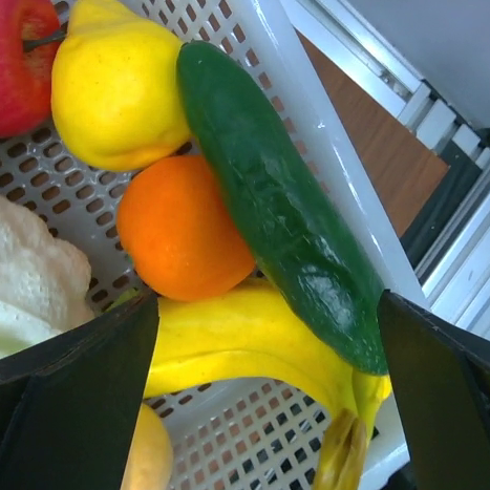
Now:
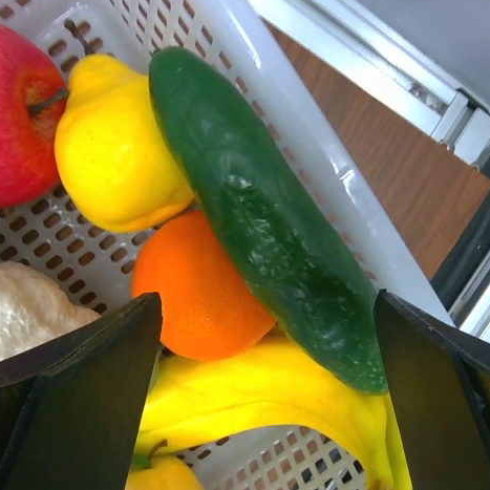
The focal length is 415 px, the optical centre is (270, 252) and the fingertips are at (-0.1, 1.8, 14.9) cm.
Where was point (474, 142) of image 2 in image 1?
[434, 129]
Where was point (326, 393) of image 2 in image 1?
[299, 339]
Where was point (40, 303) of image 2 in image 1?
[22, 225]
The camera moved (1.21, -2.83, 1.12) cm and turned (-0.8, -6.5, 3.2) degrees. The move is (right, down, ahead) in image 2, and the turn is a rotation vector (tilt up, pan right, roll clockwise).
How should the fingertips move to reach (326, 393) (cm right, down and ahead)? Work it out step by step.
In image 1: (299, 339)
Lens distortion: small
With the camera's turn undone = (299, 339) rotated by (0.8, 6.5, -3.2) degrees = (351, 331)
Parallax in y = 331 - 393 = -62 px
Pixels from centre = 331 - 252 = 79 px
Depth = (focal length · move down - pixels from centre · move ahead) / parallax = (415 · (-2.83) - 79 · 1.12) / (-62) = (-1174.45 - 88.48) / (-62) = -1262.93 / (-62) = 20.4 cm
Right of the camera = (x - centre x) · depth / focal length = (326 - 270) · 20.4 / 415 = 2.8 cm
Down from the camera = (y - centre y) · depth / focal length = (393 - 252) · 20.4 / 415 = 6.9 cm
Offset = (right, down, depth) - fingertips = (2.8, 6.9, 20.4) - (-0.1, 1.8, 14.9) = (2.9, 5.1, 5.5) cm
Between the fingers? no
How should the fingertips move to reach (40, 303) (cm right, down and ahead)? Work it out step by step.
In image 1: (22, 225)
Lens distortion: small
With the camera's turn undone = (22, 225) rotated by (0.8, 6.5, -3.2) degrees = (81, 233)
Parallax in y = 233 - 303 = -70 px
Pixels from centre = 233 - 252 = -19 px
Depth = (focal length · move down - pixels from centre · move ahead) / parallax = (415 · (-2.83) - (-19) · 1.12) / (-70) = (-1174.45 - (-21.28)) / (-70) = -1153.17 / (-70) = 16.5 cm
Right of the camera = (x - centre x) · depth / focal length = (40 - 270) · 16.5 / 415 = -9.1 cm
Down from the camera = (y - centre y) · depth / focal length = (303 - 252) · 16.5 / 415 = 2.0 cm
Offset = (right, down, depth) - fingertips = (-9.1, 2.0, 16.5) - (-0.1, 1.8, 14.9) = (-9.0, 0.2, 1.6) cm
Between the fingers? no
